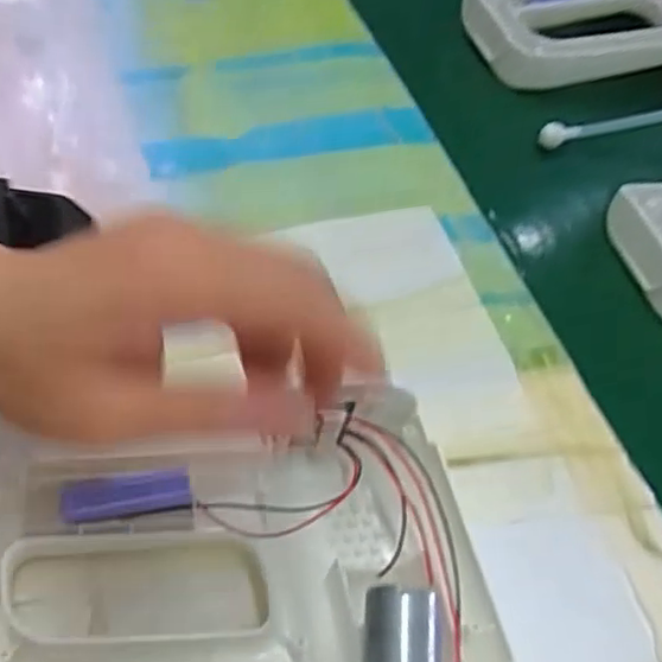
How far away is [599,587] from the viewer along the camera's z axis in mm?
306

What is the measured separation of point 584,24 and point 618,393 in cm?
27.8

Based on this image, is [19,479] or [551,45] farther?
[551,45]

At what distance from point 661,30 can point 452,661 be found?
0.44 meters

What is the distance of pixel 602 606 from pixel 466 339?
12.6cm

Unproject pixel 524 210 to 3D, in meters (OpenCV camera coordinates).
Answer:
(0.113, -0.072, 0.513)

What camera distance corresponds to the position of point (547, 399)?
362 millimetres

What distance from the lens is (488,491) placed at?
32.4 centimetres

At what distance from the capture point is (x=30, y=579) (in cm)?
25.7

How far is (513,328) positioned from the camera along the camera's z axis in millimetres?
382

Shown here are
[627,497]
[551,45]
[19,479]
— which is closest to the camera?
[19,479]

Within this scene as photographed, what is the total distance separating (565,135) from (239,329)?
0.37m

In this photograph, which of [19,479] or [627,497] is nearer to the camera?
[19,479]

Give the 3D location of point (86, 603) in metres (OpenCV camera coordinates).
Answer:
(-0.094, 0.106, 0.262)

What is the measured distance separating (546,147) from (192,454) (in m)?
0.33

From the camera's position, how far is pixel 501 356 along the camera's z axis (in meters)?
0.37

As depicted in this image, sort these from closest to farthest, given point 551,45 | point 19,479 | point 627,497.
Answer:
point 19,479 → point 627,497 → point 551,45

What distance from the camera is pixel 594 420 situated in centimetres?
36.4

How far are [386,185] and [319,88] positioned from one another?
0.09 m

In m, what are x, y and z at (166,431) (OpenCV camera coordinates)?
(-0.044, 0.027, 0.191)

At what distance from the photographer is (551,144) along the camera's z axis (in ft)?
1.65

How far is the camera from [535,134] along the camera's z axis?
1.663 feet
